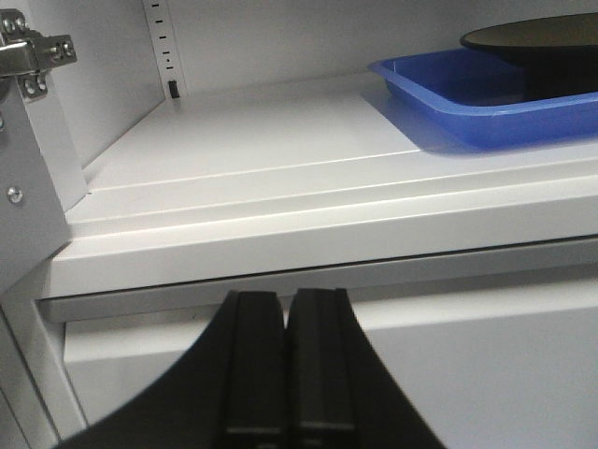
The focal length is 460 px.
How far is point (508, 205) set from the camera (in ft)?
0.79

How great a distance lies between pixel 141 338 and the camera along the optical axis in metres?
0.27

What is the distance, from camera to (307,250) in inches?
9.84

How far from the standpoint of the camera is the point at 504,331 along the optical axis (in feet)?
0.87

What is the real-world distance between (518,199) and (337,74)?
0.44 meters

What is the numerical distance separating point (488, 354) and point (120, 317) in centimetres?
21.7

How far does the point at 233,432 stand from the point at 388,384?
28 mm

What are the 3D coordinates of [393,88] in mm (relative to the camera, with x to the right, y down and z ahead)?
(98, -107, 428)

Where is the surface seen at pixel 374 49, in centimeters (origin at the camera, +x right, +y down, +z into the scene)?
(11.7, -21.1, 63.1)

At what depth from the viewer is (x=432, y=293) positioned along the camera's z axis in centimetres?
26.4

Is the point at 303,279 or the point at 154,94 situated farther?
the point at 154,94

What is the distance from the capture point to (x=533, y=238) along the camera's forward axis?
0.25 m

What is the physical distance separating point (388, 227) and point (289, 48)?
447 mm

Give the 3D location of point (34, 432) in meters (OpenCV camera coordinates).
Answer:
(-0.152, 0.137, 0.277)

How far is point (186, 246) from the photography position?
249 mm

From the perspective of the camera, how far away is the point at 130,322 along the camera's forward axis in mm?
274

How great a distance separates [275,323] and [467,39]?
1.205 ft

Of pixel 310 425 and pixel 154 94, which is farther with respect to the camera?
pixel 154 94

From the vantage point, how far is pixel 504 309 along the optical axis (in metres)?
0.26

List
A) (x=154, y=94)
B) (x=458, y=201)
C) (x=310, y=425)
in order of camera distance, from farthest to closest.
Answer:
(x=154, y=94), (x=458, y=201), (x=310, y=425)

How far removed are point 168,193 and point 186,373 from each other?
233mm

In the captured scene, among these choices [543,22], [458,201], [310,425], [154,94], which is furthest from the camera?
[154,94]

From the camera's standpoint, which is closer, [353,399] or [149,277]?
[353,399]
